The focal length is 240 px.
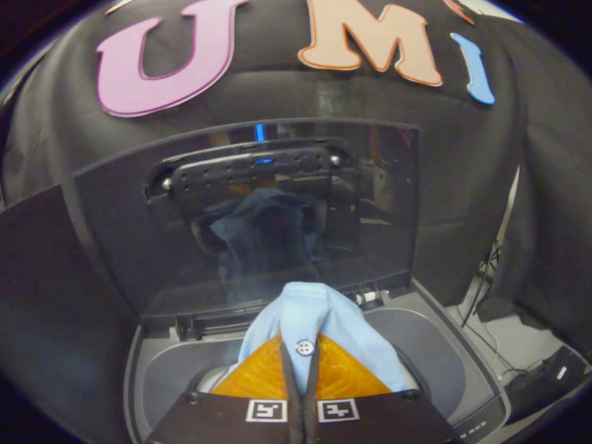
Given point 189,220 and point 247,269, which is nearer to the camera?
point 189,220

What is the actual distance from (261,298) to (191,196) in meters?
0.14

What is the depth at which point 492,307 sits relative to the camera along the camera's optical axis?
797mm

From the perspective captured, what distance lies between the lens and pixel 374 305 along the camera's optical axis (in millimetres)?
249

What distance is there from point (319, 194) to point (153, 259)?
0.18 meters

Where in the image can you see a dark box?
(544, 381)

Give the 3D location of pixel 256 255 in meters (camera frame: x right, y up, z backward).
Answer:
(-0.039, -0.036, -0.224)

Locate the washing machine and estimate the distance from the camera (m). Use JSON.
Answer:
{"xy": [454, 377], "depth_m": 0.142}

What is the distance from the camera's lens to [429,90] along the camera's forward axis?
1.196ft

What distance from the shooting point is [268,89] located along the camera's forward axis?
323mm

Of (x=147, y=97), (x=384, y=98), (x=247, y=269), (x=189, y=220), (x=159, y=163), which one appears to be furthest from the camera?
(x=384, y=98)

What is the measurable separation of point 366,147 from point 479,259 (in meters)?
0.77

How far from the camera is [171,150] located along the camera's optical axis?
16.9 cm

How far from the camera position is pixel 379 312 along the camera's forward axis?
24.2 centimetres

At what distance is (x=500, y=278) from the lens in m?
0.75

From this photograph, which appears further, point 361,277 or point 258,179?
point 361,277

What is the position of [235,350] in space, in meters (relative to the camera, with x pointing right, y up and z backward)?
(-0.069, -0.161, -0.221)

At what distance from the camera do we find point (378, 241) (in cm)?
24.2

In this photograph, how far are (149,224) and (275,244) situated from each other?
122 mm
